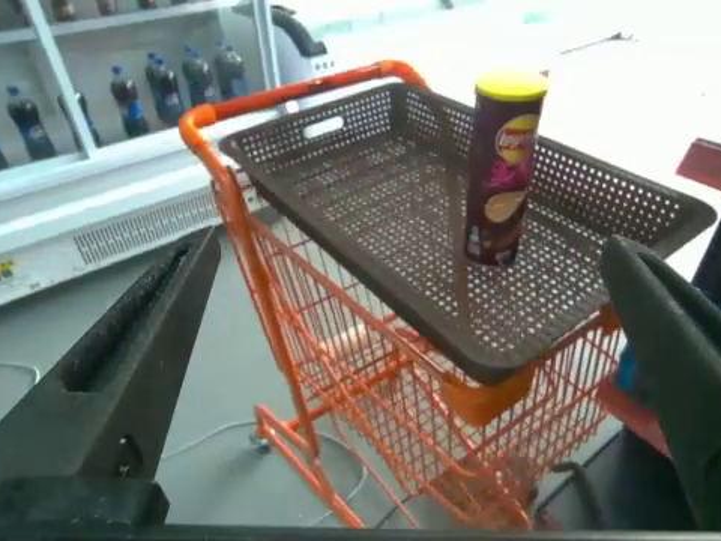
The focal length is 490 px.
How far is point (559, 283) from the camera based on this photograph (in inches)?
21.64

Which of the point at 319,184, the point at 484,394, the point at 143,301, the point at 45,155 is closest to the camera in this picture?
the point at 143,301

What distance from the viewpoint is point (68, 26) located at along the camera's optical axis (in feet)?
4.653

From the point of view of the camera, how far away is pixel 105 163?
5.008 feet

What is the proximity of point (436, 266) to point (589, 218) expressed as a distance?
0.685ft

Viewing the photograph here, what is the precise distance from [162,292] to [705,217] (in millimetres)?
564

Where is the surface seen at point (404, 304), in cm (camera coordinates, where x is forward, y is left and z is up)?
(46.4, -4.3, -3.2)

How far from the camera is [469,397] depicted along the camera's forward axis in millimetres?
466

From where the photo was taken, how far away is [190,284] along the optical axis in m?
0.107

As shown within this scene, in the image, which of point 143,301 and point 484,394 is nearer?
point 143,301

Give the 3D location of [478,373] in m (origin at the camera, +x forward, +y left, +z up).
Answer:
(0.416, -0.102, -0.088)

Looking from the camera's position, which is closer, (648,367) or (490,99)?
(648,367)

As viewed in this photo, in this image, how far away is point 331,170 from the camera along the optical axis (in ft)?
2.479

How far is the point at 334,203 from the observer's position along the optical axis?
69.8 cm

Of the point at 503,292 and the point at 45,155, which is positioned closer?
the point at 503,292

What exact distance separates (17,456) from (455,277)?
53.3 centimetres

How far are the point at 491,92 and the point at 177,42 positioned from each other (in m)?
1.423

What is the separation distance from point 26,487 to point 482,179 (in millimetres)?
506

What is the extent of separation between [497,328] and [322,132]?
0.438 metres

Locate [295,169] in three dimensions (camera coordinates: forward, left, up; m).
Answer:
(0.768, 0.099, 0.157)

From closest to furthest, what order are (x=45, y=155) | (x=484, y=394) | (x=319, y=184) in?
1. (x=484, y=394)
2. (x=319, y=184)
3. (x=45, y=155)

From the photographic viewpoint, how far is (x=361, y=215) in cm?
67.3

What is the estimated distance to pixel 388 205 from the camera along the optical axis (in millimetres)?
684
